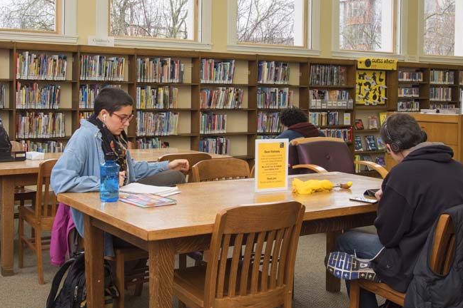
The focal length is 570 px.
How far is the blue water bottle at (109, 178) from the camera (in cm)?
263.3
